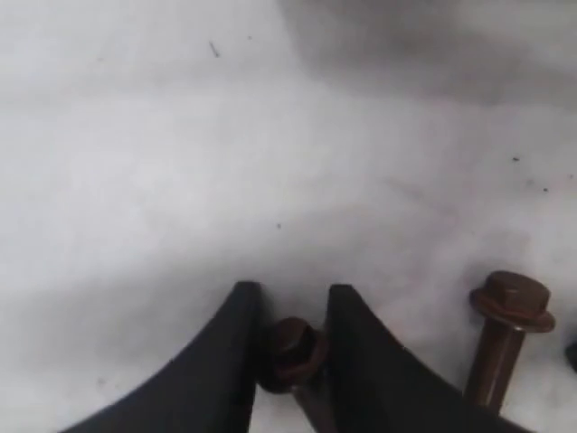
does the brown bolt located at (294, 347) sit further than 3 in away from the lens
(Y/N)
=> Y
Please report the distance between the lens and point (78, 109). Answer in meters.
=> 0.107 m
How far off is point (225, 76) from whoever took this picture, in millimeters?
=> 107 mm
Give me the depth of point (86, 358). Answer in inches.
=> 4.8 in
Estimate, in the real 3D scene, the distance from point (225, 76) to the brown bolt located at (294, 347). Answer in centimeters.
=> 6.9 cm
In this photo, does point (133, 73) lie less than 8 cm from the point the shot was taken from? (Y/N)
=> N
